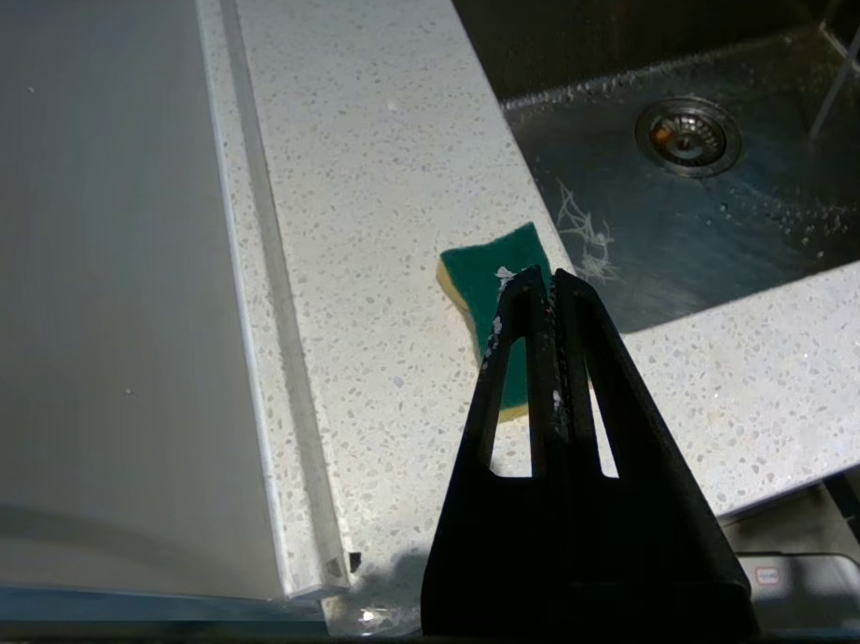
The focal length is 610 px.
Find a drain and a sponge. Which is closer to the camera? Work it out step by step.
Drain: pixel (687, 137), depth ≈ 65.5 cm
Sponge: pixel (477, 267), depth ≈ 31.9 cm
Comparison: 31.9 < 65.5
Closer to the camera: sponge
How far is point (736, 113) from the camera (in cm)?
67.1
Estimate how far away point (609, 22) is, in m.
0.648
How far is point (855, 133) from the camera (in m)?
0.649
